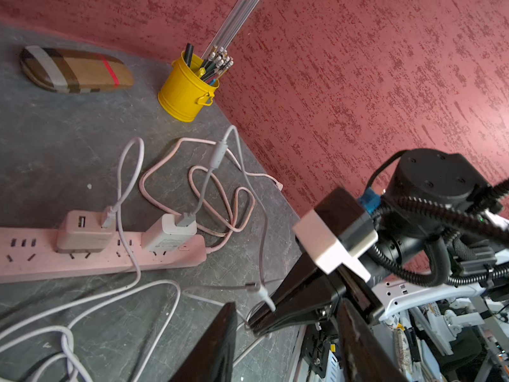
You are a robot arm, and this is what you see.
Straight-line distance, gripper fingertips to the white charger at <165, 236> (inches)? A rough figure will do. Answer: Around 9 inches to the white charger at <165, 236>.
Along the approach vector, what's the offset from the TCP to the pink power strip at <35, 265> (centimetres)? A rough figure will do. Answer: 9 centimetres in the pointing direction.
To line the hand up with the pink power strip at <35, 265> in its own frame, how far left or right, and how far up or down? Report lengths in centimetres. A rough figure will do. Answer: Move the gripper 25 centimetres to the left and 7 centimetres down.
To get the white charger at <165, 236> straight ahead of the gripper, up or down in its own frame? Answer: In the tool frame, pointing straight at the white charger at <165, 236> requires the gripper to move down.
